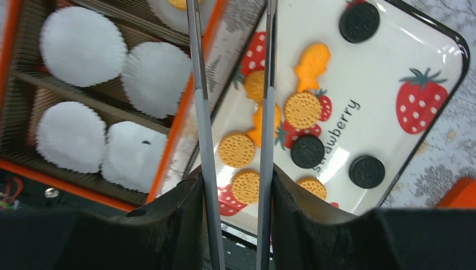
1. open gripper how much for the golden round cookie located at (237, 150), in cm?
4.8
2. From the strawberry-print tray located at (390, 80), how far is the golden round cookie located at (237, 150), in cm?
22.3
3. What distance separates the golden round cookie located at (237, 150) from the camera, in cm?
32.4
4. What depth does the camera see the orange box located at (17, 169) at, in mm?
298
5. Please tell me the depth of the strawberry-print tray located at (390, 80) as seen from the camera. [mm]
316
